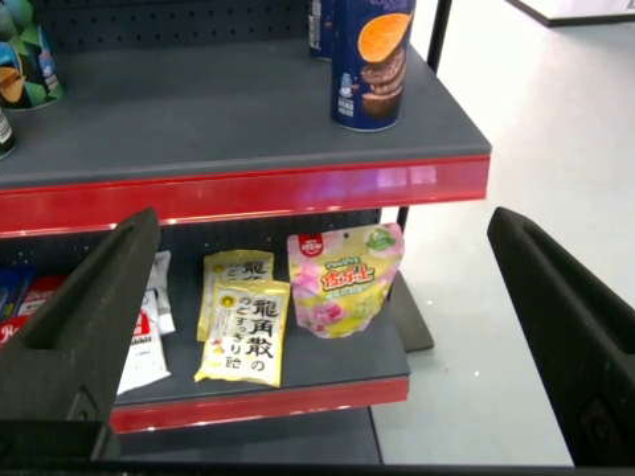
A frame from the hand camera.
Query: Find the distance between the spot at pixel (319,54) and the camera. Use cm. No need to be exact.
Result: about 54cm
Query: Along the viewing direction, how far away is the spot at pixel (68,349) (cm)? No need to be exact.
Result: about 8cm
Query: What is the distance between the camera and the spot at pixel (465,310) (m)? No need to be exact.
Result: about 1.46m
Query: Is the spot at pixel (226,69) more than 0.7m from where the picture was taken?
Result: nope
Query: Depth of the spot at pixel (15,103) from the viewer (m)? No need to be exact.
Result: about 0.42m
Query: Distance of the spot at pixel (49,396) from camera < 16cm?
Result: yep
